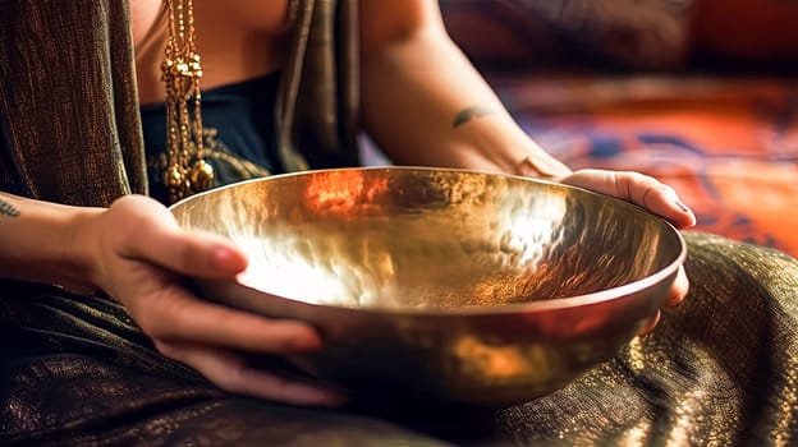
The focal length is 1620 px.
Prompt: Next: overall length of the golden brass bowl seen at (444, 275). A rough figure will do.
Response: approx. 31 centimetres

Prompt: What is the maximum extent of the bowl rim seen at (482, 310)? A rough figure will do.
Response: approx. 26 centimetres

